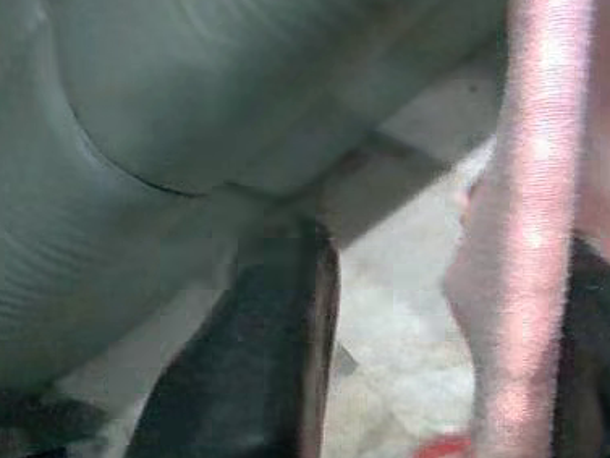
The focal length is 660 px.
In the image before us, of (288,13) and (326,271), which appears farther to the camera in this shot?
(288,13)

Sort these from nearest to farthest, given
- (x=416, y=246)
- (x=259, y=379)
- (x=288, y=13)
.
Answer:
(x=259, y=379)
(x=288, y=13)
(x=416, y=246)

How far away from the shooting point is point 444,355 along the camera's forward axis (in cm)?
85.4

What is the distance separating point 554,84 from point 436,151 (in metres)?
0.851

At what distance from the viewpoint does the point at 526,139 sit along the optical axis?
6.8 centimetres

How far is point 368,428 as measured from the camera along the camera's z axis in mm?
899

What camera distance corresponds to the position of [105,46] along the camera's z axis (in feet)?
2.188

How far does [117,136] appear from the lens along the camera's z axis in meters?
0.667

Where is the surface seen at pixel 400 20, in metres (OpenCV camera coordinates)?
(0.095, -0.208, 0.638)

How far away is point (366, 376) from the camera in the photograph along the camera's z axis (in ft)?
2.988

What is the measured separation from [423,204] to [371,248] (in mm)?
99

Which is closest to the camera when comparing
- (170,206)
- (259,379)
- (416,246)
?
(259,379)

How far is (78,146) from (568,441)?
672 mm

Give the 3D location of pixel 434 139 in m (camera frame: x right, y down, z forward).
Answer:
(0.182, -0.125, 0.901)

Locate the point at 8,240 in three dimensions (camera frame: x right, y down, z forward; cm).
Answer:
(-31.3, 1.1, 72.9)

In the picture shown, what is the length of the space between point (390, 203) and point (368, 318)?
0.545ft

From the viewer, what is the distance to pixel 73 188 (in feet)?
2.267

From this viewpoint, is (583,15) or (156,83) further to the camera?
(156,83)

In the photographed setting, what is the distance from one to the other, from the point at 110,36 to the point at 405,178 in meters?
0.438

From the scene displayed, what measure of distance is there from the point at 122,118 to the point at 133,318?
15.74 inches

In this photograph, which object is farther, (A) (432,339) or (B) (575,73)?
(A) (432,339)

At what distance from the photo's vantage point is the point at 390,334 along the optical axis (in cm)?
90.0

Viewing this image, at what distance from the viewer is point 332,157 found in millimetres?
885
